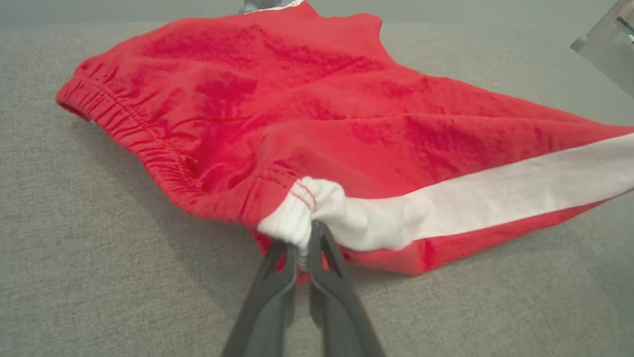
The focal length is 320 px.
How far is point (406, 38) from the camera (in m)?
0.368
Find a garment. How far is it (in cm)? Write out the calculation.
Pixel: (491, 180)
Opposite edges: (68, 82), (626, 191)
Size in the image = √((626 - 68)² + (191 - 82)²) = 569 px
Actual size ≈ 32.6 cm
Distance = focal length × actual size / size in the image = 320 × 32.6 / 569 = 18.3 cm
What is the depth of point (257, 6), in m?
0.571
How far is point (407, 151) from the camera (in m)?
0.201
